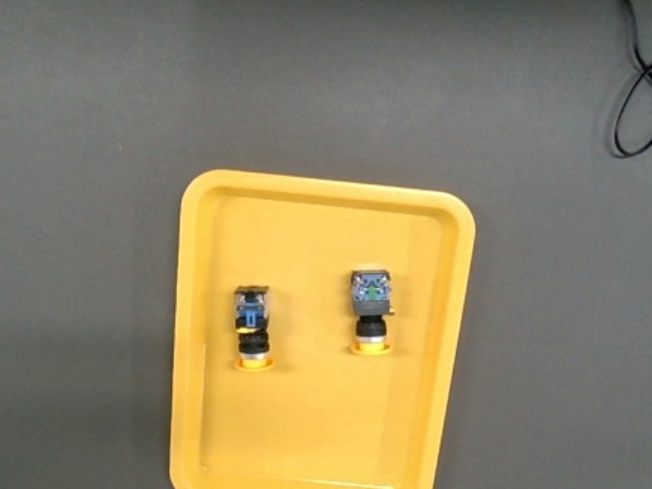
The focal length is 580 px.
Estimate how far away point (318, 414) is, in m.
0.594
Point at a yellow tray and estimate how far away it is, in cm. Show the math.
Pixel: (328, 434)
Edge pixels: (175, 333), (452, 361)
Apparent span = √((452 - 175)² + (361 - 333)²) = 278 px
Physical span ≈ 26.3 cm
Depth = focal length · physical span / apparent span = 580 · 26.3 / 278 = 54.9 cm
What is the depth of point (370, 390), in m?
0.586
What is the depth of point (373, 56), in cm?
51.1
